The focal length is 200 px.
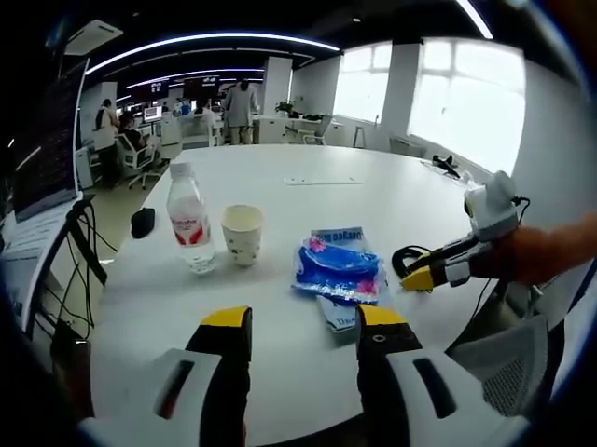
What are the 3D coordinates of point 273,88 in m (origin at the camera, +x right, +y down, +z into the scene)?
(-0.950, -4.145, 5.058)

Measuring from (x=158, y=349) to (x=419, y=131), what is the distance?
3.419m

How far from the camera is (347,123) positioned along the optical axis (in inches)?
156.00

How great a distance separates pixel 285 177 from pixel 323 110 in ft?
16.794

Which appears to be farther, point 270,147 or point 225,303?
point 270,147

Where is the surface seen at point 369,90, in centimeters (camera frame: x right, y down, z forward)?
(135.5, -271.3, 324.0)

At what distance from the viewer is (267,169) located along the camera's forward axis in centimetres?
69.9

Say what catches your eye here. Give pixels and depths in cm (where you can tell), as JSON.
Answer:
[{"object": "red label", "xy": [190, 222], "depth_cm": 22.1}, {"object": "clear plastic bag", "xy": [339, 269]}, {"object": "round white table", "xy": [373, 200], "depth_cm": 57.9}, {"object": "coiled black cable", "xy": [407, 256]}]

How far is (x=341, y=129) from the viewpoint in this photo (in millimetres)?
3457

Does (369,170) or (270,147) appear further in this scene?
(270,147)

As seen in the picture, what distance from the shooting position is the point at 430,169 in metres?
1.237

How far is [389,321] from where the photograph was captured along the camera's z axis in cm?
8.6

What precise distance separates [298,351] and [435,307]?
0.782ft

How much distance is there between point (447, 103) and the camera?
1838 millimetres

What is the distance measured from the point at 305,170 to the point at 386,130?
3.077m

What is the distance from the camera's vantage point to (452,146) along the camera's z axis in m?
1.977

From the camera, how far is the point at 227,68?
14.765 feet

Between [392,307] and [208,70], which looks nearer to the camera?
[392,307]
